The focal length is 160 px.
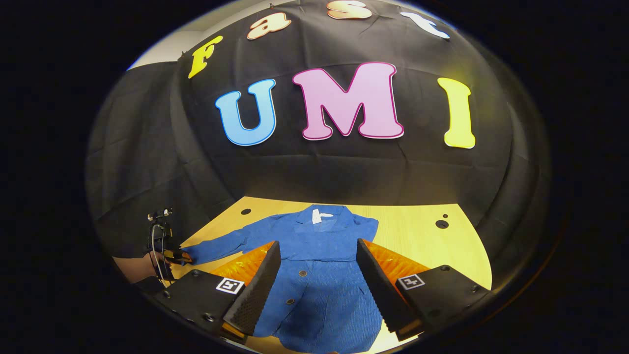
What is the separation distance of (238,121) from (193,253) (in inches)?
25.98

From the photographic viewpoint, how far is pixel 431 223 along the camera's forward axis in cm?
45.5

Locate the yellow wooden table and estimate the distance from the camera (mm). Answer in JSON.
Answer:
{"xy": [422, 246], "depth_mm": 374}

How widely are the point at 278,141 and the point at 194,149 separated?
569mm

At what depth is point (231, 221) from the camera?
0.63 meters

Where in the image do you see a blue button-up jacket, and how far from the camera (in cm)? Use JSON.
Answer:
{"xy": [319, 290], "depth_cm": 29.4}

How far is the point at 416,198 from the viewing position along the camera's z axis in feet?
1.85

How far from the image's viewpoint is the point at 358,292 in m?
0.27

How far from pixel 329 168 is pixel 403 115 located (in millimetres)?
358

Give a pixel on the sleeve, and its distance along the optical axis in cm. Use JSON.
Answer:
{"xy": [221, 246], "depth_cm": 45.4}

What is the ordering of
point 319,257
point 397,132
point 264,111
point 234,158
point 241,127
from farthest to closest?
point 234,158, point 241,127, point 264,111, point 397,132, point 319,257

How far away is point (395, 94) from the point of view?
387 mm

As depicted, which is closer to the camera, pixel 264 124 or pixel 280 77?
pixel 280 77

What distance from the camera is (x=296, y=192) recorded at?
73.4 centimetres

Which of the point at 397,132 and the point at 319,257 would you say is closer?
the point at 319,257

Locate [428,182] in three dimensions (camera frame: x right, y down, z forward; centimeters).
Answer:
(45.1, 0.7, 51.2)

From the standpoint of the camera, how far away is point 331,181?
644 mm

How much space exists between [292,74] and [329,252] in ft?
2.25

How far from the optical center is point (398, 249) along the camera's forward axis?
392 millimetres

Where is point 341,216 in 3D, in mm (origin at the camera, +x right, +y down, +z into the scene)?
(100, 156, 590)
